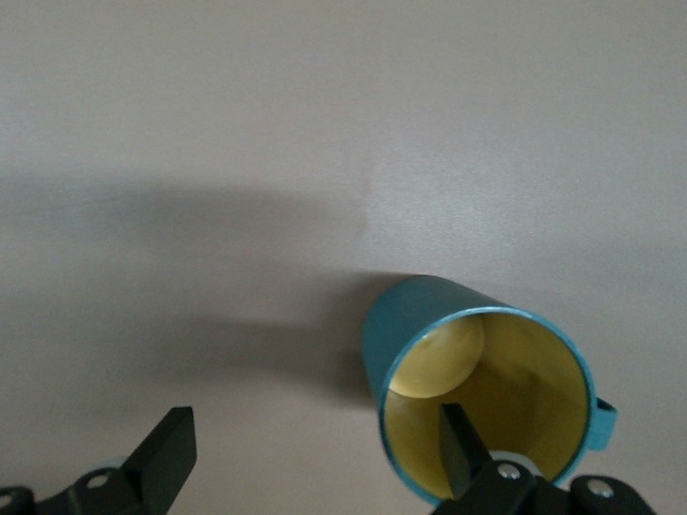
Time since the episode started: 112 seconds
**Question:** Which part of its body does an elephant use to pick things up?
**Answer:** An elephant picks things up with its trunk.

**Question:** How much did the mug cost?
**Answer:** Can't tell from the photo

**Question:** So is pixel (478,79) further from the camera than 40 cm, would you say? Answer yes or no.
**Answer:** no

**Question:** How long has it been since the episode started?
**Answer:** 112 seconds

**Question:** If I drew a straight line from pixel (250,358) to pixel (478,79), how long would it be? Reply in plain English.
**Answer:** approx 20.7 cm

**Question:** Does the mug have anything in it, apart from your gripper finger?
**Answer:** No, it looks empty

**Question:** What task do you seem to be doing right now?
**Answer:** Grasping a mug

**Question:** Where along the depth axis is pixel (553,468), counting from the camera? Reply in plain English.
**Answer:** Pixel (553,468) sits about 16.5 cm away.

